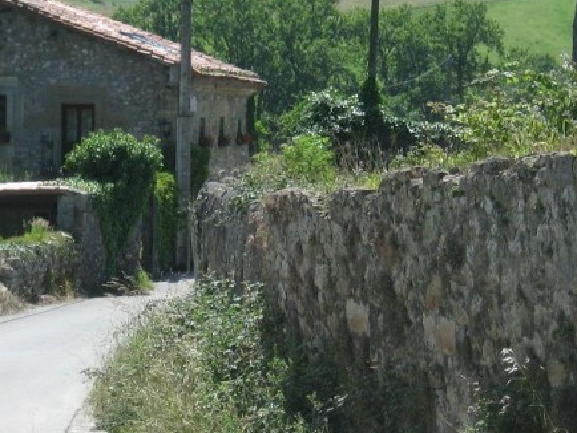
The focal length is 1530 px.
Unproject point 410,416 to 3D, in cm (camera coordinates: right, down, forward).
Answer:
(78, 128, 981)

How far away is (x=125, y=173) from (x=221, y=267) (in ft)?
59.1

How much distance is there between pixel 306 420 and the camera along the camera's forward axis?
1125 centimetres

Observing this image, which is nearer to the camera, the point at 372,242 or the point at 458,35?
the point at 372,242

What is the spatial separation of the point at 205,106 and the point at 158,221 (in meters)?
5.56

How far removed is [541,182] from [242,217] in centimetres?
778

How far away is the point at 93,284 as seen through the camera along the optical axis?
32452 millimetres

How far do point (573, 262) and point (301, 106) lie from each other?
19.3m

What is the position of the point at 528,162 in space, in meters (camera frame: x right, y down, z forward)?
(1.28, -0.28, 8.41)

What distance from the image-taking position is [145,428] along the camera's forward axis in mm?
12704

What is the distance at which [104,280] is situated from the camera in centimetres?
3335

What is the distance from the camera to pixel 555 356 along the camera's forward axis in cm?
788

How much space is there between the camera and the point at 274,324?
13293mm

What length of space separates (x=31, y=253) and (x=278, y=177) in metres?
14.6

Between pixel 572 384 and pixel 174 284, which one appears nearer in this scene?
pixel 572 384

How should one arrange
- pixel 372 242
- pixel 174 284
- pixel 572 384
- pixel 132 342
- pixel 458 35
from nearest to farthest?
1. pixel 572 384
2. pixel 372 242
3. pixel 132 342
4. pixel 174 284
5. pixel 458 35

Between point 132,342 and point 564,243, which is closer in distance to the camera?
point 564,243

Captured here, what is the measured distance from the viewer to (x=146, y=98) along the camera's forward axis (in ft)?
130

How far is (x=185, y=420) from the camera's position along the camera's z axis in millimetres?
12244

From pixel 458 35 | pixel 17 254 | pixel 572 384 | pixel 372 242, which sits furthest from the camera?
pixel 458 35

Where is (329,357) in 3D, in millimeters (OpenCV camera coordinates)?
(308, 1076, 11664)

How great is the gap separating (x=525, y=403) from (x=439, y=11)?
240 feet

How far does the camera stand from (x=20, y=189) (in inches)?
1249
